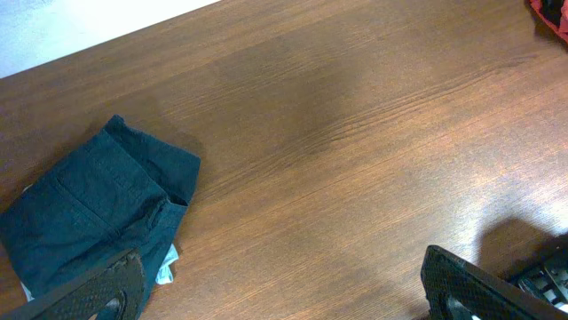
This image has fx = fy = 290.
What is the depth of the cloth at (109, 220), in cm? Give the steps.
Actual size: about 22.2 cm
Edge pixels: (31, 186), (170, 247)
Apparent size = sqrt((170 - 31)^2 + (247 - 186)^2) = 152 px
Depth = focal length * actual size / apparent size = 290 * 22.2 / 152 = 42.4 cm
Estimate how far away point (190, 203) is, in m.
0.508
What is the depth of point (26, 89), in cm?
58.0
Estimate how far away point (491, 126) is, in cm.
54.9
